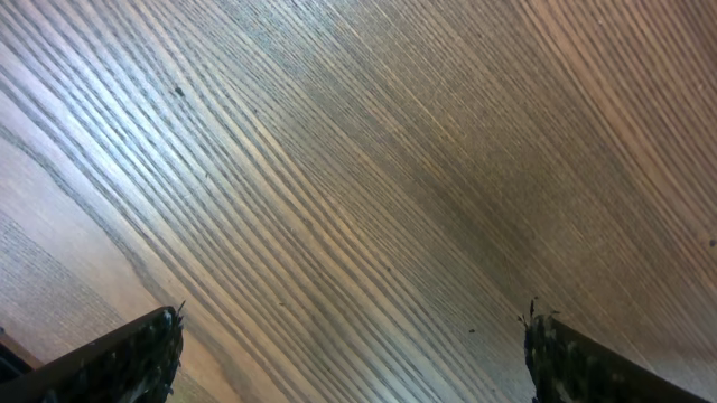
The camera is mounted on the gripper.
estimated depth of pixel (242, 365): 224 millimetres
pixel (494, 105) camera depth: 169 millimetres
depth at pixel (114, 301): 218 millimetres
distance between pixel (242, 365) and pixel (404, 289): 114 millimetres
depth at pixel (336, 90): 173 millimetres
distance between pixel (404, 143) and pixel (494, 105): 45 millimetres
pixel (404, 143) z distance from camera: 178 millimetres
